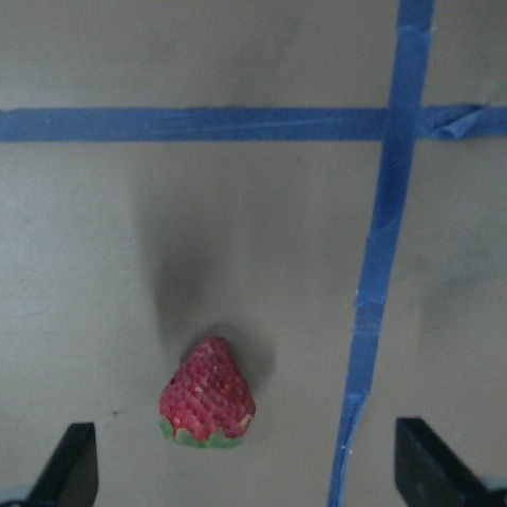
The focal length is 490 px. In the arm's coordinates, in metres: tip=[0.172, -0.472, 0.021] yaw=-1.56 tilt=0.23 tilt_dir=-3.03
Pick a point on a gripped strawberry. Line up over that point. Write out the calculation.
Gripped strawberry: pixel (207, 406)
Going straight down, the gripper lands at: (242, 431)
Offset right in the picture ≈ -0.012 m
Offset up in the picture ≈ 0.011 m
Picture right, in the arm's axes = (cos(yaw), sin(yaw)) = (cos(-1.56), sin(-1.56)) = (0.011, -1.000)
Picture up, in the arm's axes = (-sin(yaw), cos(yaw)) = (1.000, 0.011)
Move = offset right · picture right + offset up · picture up = -0.012 · (0.011, -1.000) + 0.011 · (1.000, 0.011) = (0.011, 0.012) m
Target = tip + move = (0.172, -0.472) + (0.011, 0.012) = (0.183, -0.460) m
Distance to move = √(0.011² + 0.012²) = 0.016 m
Lined up already (within 0.02 m)? 0.016 < 0.02, so yes
